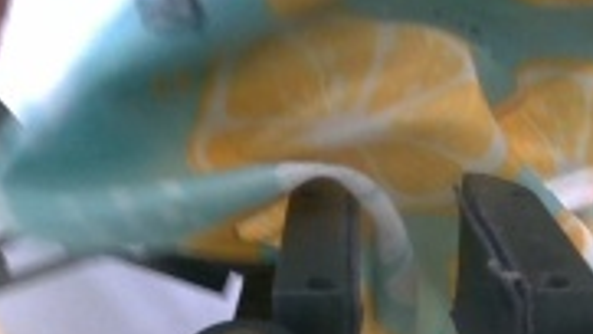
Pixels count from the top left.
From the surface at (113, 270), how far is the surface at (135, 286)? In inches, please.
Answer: 0.5 inches.
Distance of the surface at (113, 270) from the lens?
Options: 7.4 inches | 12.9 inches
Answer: 12.9 inches
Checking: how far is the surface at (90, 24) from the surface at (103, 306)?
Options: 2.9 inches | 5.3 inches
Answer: 5.3 inches
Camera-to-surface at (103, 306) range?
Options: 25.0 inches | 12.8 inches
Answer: 12.8 inches
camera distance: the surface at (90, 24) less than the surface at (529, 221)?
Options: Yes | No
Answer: No
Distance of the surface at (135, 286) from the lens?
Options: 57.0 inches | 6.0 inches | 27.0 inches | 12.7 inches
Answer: 12.7 inches
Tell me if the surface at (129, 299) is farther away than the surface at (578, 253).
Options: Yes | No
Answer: Yes
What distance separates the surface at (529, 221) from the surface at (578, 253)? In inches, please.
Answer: 0.4 inches.
